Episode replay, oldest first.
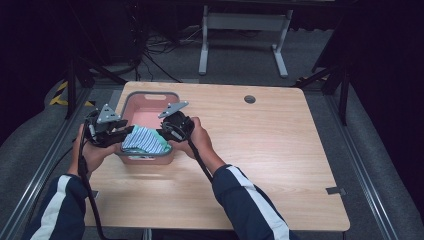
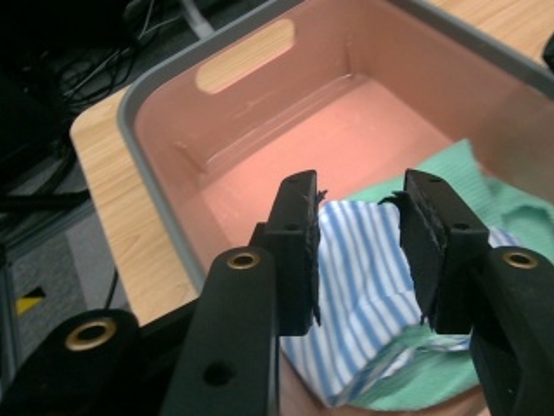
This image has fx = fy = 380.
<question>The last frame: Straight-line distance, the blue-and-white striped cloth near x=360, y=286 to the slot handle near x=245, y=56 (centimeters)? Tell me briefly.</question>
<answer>~18.4cm</answer>
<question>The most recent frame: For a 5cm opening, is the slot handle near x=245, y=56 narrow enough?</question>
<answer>Yes.</answer>
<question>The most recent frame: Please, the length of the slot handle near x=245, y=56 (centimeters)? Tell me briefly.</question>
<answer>Somewhere around 8.6cm.</answer>
